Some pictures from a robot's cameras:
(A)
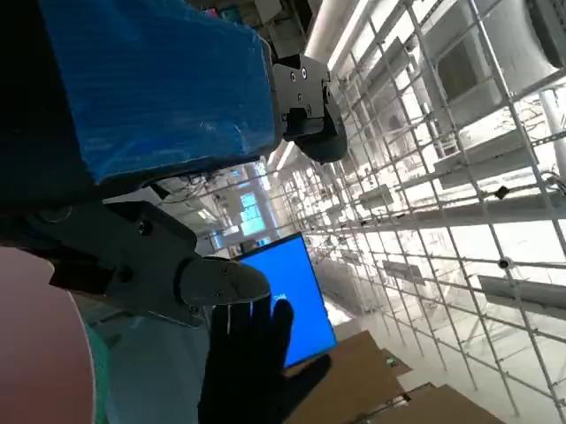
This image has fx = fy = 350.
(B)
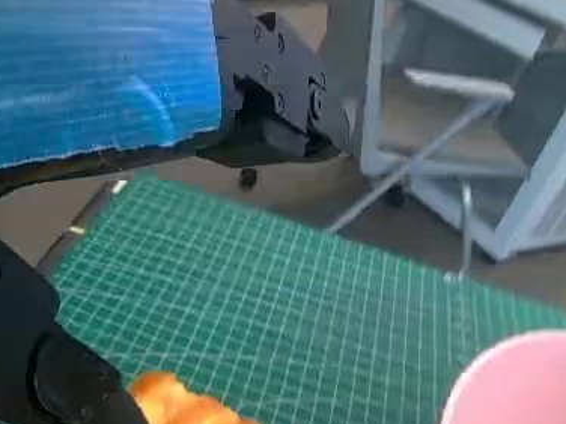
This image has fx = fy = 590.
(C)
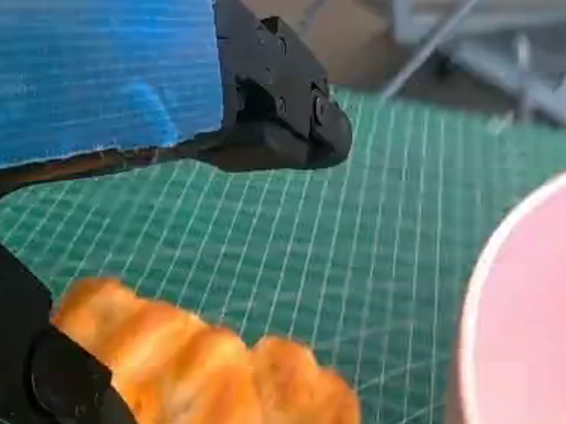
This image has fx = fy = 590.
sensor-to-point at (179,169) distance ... 0.30 m
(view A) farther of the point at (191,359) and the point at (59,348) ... the point at (191,359)
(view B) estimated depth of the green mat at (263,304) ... 0.37 m
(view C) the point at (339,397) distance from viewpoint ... 0.18 m
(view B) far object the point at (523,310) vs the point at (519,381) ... the point at (523,310)
